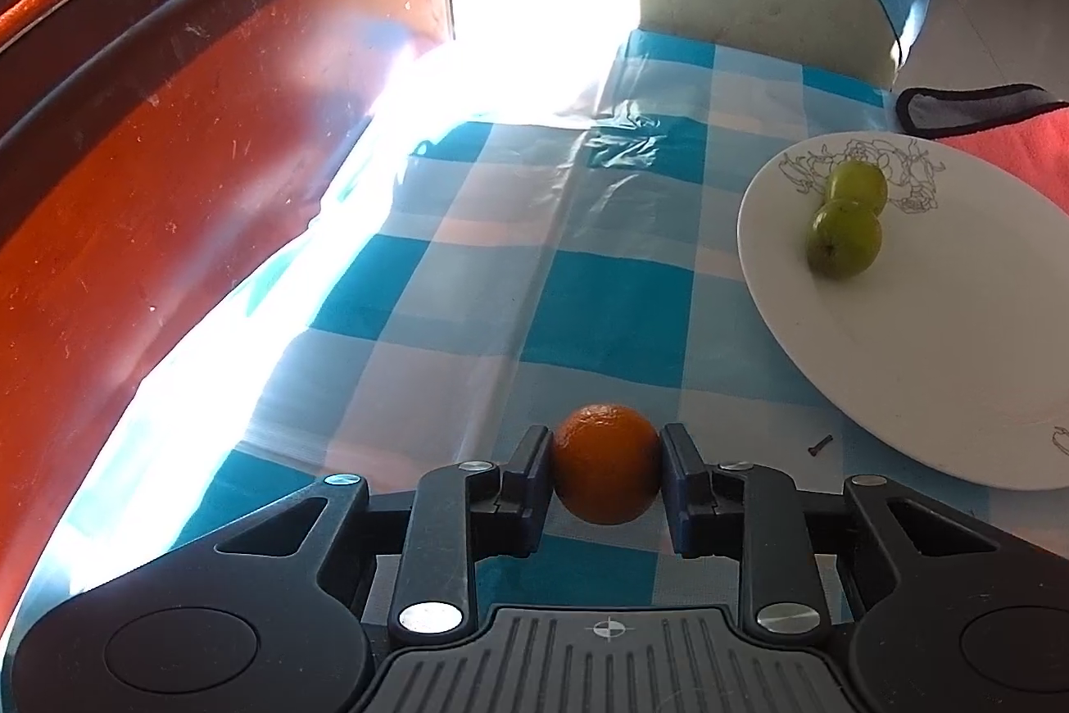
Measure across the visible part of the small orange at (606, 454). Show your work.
Real size ~ 2.8 cm
Edges: (606, 405), (606, 524)
Size in pixels = 524 - 405 = 119 px
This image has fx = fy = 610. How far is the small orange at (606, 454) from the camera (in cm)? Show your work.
Distance = focal length * real size / size in pixels = 610 * 2.8 / 119 = 14.4 cm
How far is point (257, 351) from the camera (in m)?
0.21
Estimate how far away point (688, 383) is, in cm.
20.5
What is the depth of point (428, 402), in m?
0.20
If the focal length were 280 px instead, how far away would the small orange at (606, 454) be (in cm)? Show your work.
Distance = focal length * real size / size in pixels = 280 * 2.8 / 119 = 6.6 cm
